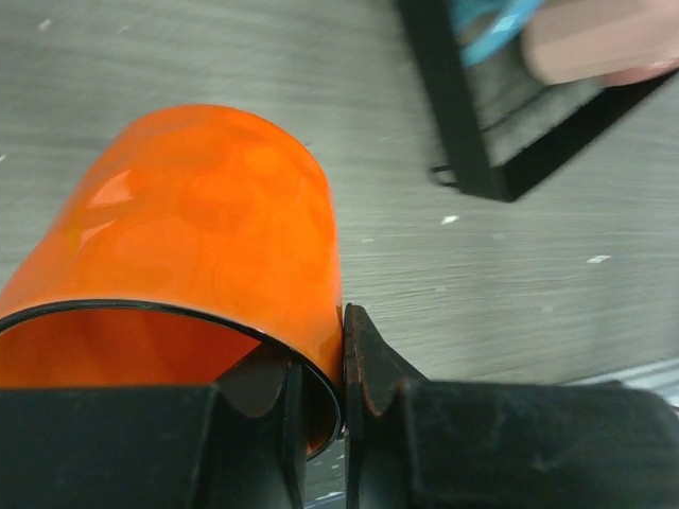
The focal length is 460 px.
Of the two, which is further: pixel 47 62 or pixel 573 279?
pixel 573 279

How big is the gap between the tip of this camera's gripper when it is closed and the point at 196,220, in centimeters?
6.1

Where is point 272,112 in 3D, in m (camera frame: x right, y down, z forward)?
(-0.044, -0.092, 0.299)

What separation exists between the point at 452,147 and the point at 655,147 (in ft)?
1.101

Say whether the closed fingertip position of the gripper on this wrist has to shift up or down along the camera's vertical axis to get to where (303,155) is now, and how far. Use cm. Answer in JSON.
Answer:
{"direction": "up", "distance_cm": 4.9}

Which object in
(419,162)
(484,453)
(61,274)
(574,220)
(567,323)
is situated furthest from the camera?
(567,323)

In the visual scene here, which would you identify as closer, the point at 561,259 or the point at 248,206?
the point at 248,206

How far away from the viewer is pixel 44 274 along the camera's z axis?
0.090m

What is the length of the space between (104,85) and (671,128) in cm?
57.3

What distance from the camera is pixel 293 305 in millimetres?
101

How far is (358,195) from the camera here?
346mm

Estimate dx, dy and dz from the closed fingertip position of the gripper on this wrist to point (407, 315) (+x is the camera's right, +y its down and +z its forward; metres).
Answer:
(0.065, 0.035, 0.253)

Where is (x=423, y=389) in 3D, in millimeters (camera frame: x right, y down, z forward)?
(7, 11, 37)

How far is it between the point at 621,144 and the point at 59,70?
1.666ft

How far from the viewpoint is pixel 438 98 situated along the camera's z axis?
305 mm

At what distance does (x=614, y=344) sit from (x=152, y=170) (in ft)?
2.072

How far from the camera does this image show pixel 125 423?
3.2 centimetres

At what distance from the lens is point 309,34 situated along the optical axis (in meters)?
0.297

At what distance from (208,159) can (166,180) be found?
1.3cm

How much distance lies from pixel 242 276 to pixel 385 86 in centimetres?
27.5

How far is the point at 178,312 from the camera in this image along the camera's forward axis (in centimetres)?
8.6

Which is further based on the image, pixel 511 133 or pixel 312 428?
pixel 511 133

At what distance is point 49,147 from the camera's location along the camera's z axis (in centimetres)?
24.5

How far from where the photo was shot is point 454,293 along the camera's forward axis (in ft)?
1.386

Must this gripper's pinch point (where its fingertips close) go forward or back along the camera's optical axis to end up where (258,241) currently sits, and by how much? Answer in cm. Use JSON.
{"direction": "back", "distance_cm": 4.5}

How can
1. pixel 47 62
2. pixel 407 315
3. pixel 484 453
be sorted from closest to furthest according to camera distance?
pixel 484 453 → pixel 47 62 → pixel 407 315

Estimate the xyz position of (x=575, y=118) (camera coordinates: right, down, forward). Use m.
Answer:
(0.197, -0.114, 0.385)
